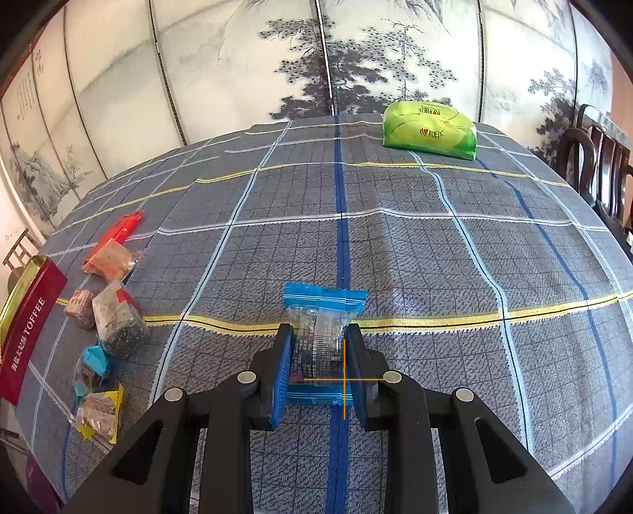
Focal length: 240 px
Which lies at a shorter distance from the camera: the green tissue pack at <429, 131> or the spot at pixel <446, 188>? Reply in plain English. The spot at pixel <446, 188> is closer to the camera.
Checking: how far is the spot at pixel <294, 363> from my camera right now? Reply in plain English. Maybe 4.3 inches.
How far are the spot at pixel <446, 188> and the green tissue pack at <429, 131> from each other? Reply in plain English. It comes to 4.2 inches.
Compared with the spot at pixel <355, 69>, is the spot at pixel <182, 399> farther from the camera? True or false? false
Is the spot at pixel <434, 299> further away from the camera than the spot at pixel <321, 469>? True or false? true
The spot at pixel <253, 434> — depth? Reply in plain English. It's roughly 3.9 inches from the lens.
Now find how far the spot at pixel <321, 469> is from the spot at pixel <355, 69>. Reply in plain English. Straight line: 29.5 inches.
